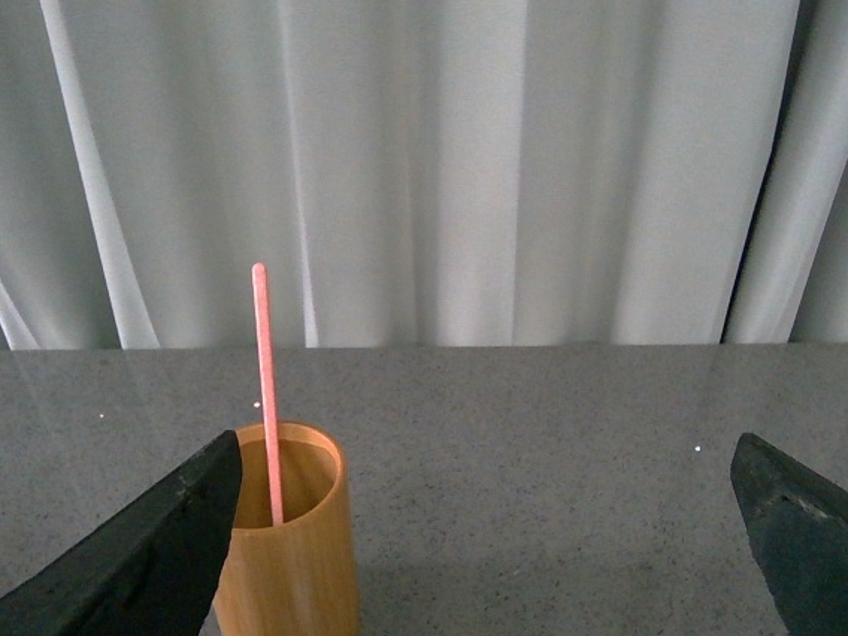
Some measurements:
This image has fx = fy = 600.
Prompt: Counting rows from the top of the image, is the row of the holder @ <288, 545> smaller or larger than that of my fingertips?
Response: larger

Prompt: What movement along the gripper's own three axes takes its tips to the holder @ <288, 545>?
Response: left 2.8 inches, down 6.3 inches and forward 4.3 inches

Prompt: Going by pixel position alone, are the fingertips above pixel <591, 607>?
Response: yes

